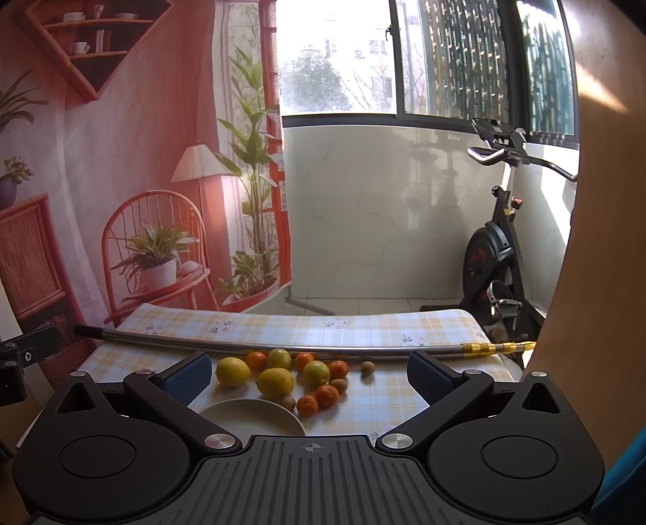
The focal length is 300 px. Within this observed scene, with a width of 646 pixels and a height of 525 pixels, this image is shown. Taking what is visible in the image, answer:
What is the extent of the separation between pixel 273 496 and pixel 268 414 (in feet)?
1.455

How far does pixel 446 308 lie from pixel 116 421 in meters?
1.718

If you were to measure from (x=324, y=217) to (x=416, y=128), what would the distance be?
700mm

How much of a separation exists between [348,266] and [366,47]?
1.273 metres

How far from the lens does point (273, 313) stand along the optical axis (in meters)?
1.570

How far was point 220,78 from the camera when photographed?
925 millimetres

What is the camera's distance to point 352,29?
121.2 cm

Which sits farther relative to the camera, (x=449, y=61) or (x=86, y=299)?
(x=449, y=61)

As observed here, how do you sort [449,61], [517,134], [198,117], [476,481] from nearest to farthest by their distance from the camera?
1. [476,481]
2. [198,117]
3. [517,134]
4. [449,61]

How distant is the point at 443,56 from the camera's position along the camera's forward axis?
4.190 ft

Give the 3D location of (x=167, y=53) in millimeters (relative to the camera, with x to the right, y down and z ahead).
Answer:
(-478, -772, 712)

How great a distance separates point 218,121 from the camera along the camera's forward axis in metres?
0.986

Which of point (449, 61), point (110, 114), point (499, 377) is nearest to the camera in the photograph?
point (499, 377)

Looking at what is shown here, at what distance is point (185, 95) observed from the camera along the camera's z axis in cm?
83.5

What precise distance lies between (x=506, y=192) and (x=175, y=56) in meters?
1.381

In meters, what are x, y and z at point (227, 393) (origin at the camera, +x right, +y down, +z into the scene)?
(-0.149, 0.201, 0.508)

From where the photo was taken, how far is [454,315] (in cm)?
69.7

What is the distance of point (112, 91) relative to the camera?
619 millimetres

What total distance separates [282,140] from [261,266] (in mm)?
603

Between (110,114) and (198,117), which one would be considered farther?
(198,117)

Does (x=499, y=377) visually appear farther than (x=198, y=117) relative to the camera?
No

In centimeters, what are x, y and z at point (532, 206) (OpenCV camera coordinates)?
(107.5, -36.5, 112.5)

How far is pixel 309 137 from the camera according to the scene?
1415 millimetres
